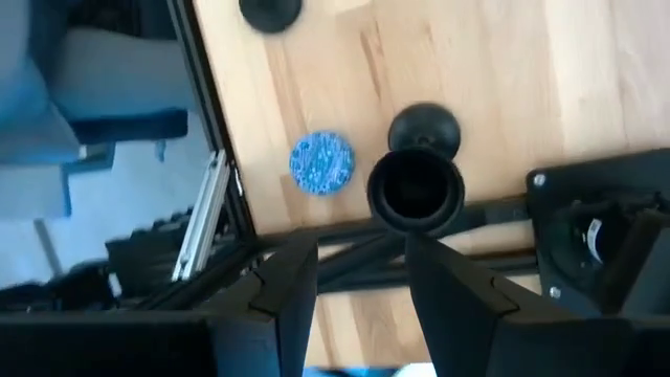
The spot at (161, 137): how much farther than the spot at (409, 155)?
It's 678 millimetres farther away.
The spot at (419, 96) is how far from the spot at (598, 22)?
Around 151 millimetres, point to point.
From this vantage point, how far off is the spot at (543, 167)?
That's 307 millimetres.
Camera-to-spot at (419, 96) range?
That's 324 millimetres.
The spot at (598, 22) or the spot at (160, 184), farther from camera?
The spot at (160, 184) is further.
